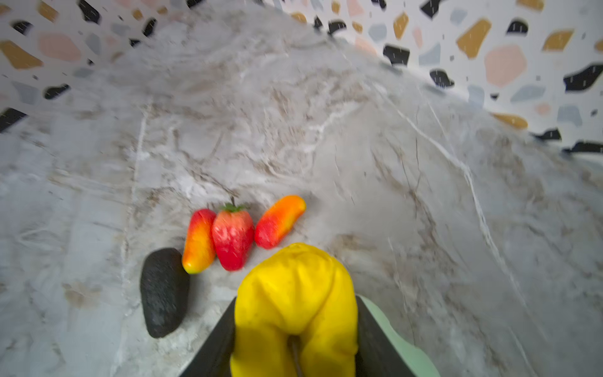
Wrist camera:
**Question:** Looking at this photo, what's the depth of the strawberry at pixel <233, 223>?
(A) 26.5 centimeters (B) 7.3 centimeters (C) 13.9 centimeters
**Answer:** A

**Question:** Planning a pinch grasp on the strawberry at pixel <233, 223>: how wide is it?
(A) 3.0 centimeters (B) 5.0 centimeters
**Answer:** B

